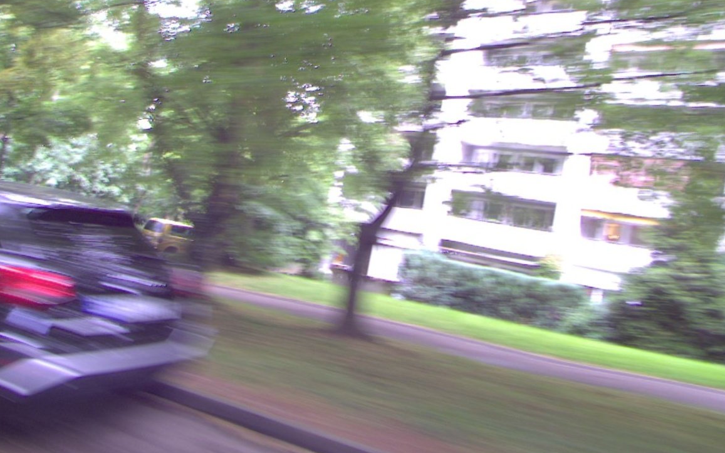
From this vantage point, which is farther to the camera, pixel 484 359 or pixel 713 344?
pixel 713 344

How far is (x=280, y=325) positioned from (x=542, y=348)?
5938 millimetres

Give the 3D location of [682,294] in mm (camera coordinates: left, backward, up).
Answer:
(-9037, -18114, -1842)

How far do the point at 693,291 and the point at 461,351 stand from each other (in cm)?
1158

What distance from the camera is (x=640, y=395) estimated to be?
29.5 feet

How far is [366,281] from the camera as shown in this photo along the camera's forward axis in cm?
914

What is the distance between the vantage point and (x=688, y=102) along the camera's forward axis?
20.3 ft

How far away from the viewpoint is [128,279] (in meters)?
3.75

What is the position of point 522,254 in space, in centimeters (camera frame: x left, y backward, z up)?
(-779, -3079, -131)

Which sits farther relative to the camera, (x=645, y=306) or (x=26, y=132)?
(x=26, y=132)

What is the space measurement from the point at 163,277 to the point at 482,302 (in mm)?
19726

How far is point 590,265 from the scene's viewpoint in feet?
98.6

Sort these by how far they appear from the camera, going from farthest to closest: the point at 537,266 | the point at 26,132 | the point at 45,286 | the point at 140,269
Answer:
1. the point at 537,266
2. the point at 26,132
3. the point at 140,269
4. the point at 45,286

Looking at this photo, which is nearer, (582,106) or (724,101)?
(724,101)

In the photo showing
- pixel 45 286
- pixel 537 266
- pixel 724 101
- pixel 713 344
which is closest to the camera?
pixel 45 286

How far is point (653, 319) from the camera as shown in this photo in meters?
19.0

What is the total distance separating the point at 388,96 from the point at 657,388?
6.14m

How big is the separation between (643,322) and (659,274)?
142cm

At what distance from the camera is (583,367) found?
11.2 meters

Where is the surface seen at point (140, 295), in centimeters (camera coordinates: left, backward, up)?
(145, -396, -43)

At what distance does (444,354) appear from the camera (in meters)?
9.88

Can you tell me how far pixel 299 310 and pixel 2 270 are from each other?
9.59 m

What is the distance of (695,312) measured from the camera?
18.2 meters
